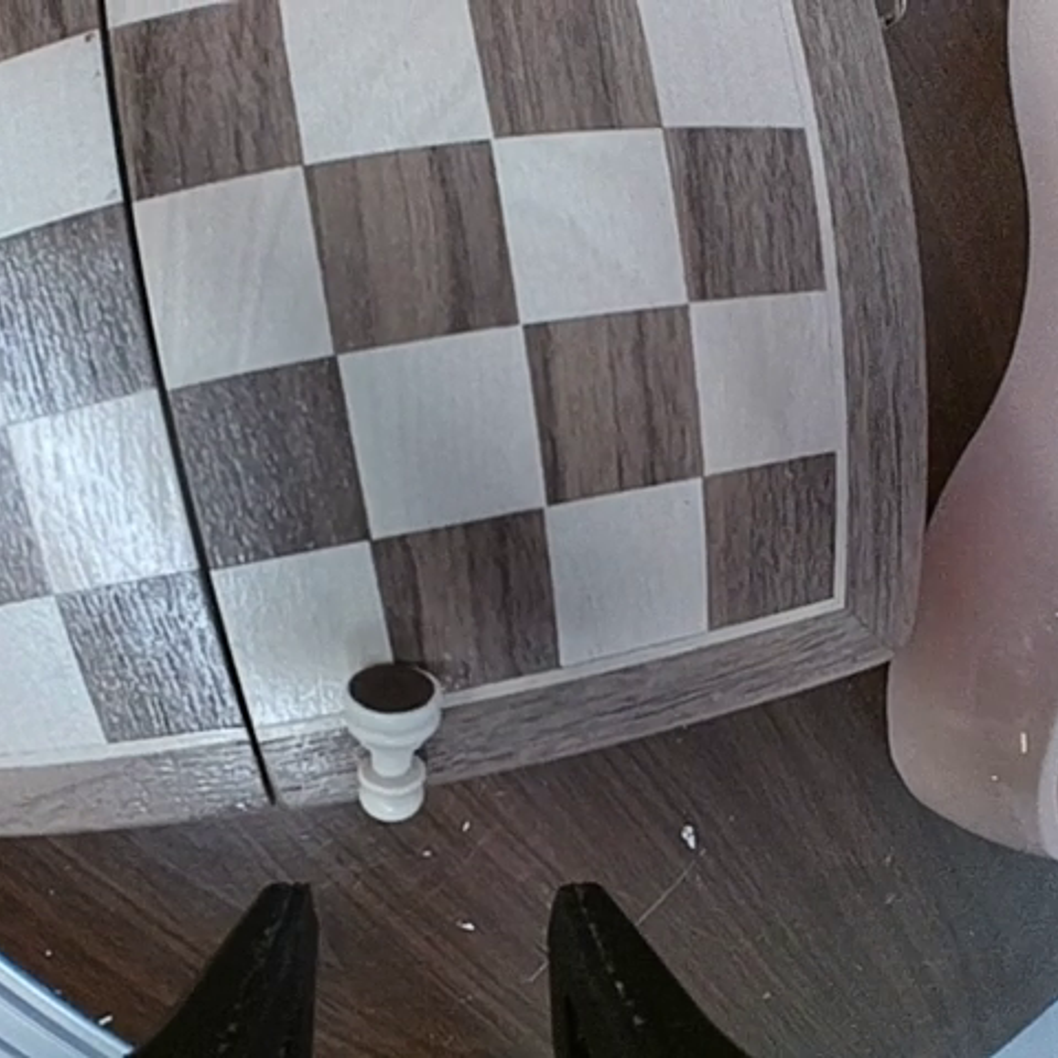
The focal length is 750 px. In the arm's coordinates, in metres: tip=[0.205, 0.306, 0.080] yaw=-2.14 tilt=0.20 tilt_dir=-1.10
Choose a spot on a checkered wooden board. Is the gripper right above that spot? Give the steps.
Checkered wooden board: at (466, 276)
Where the gripper would land: (411, 790)
Gap right in the picture ≈ 0.011 m
Gap up in the picture ≈ 0.084 m
Picture right, in the arm's axes = (cos(yaw), sin(yaw)) = (cos(-2.14), sin(-2.14)) = (-0.539, -0.842)
Picture up, in the arm's axes = (-sin(yaw), cos(yaw)) = (0.842, -0.539)
Move = gap right * picture right + gap up * picture up = 0.011 * (-0.539, -0.842) + 0.084 * (0.842, -0.539) = (0.065, -0.055) m
Goal = tip + move = (0.205, 0.306) + (0.065, -0.055) = (0.270, 0.251) m
Length of the move = sqrt(0.065^2 + (-0.055)^2) = 0.085 m
Lined up (within 0.02 m)? 0.085 >= 0.02, so no
